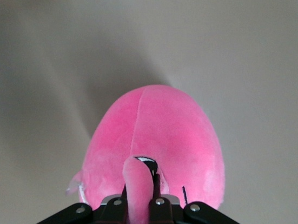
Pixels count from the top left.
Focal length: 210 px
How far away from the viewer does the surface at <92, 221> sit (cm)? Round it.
approx. 11 cm
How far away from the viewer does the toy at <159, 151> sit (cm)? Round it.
approx. 17 cm
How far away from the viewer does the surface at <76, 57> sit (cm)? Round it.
approx. 37 cm
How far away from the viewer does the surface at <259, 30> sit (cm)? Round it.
approx. 36 cm
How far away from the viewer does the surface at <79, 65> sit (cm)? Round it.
approx. 38 cm
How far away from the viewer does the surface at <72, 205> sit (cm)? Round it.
approx. 11 cm
